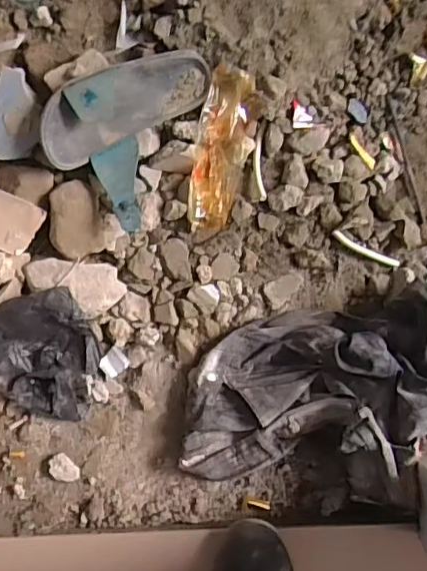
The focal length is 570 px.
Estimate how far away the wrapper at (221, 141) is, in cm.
78.5
